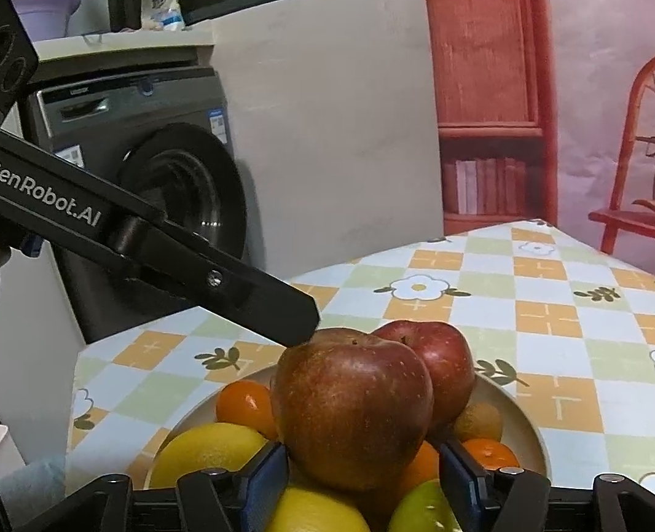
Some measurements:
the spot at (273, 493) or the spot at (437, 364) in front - the spot at (273, 493)
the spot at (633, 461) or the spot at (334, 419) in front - the spot at (334, 419)
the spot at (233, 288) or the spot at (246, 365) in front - the spot at (233, 288)
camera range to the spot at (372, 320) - 15 in
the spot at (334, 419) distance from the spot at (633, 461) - 7 in
